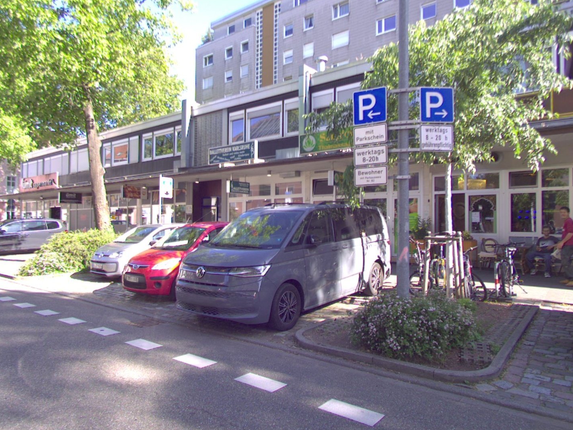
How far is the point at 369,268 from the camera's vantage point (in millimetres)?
7930

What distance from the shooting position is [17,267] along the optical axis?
1385 cm

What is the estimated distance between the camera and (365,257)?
25.4ft

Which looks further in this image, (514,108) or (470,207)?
(470,207)

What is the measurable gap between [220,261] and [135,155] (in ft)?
66.9

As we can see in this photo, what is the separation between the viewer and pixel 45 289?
30.7 ft

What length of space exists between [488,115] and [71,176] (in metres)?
28.9

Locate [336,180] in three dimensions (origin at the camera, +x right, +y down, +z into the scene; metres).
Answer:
(1.68, -1.13, 13.77)

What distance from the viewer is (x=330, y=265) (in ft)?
22.0

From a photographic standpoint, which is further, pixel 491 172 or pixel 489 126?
pixel 491 172

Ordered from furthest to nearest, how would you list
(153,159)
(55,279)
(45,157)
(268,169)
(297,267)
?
(45,157)
(153,159)
(268,169)
(55,279)
(297,267)

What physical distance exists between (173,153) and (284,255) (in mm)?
17388

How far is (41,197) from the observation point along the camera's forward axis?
96.5 ft

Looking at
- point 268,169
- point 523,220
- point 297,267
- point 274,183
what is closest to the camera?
point 297,267

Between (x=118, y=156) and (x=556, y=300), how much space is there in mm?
26221

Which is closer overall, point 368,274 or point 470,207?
point 368,274

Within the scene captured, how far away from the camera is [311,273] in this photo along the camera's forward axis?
6.19 meters

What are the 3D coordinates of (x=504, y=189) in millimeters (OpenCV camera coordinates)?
(6406, -729, 12097)

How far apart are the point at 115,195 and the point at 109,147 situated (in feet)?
10.5

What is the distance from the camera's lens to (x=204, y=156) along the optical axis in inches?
789

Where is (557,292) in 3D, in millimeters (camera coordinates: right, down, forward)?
(5437, 1509, 8336)

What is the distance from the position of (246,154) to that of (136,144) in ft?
37.5

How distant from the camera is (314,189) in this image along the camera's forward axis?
16151 mm
